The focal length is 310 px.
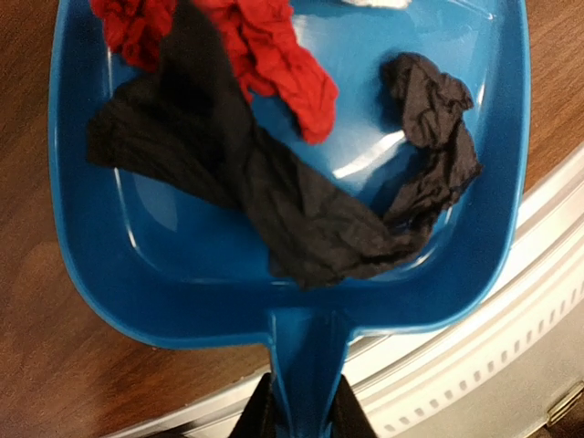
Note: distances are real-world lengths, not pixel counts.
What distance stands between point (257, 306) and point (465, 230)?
2.66 inches

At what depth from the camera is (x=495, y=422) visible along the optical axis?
22.6 centimetres

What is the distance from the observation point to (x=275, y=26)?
0.060 metres

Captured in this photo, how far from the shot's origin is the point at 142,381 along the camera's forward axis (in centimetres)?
11.6

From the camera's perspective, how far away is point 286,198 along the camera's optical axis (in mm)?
63

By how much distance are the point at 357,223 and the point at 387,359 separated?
0.312 ft

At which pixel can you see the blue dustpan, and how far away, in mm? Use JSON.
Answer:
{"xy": [164, 265], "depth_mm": 83}

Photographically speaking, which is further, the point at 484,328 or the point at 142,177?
the point at 484,328

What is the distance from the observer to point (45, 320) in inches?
3.66

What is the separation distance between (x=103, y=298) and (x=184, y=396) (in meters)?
0.090

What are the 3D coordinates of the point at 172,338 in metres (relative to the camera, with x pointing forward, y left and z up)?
(0.064, 0.030, -0.026)

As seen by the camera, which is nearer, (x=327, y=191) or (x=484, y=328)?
(x=327, y=191)

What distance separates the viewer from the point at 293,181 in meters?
0.064

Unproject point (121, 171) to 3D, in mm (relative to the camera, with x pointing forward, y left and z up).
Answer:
(75, 49, 16)

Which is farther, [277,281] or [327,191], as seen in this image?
[277,281]

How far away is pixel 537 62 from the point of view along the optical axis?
0.080 m

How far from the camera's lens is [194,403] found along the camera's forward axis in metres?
0.128

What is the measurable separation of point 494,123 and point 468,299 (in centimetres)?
5.4
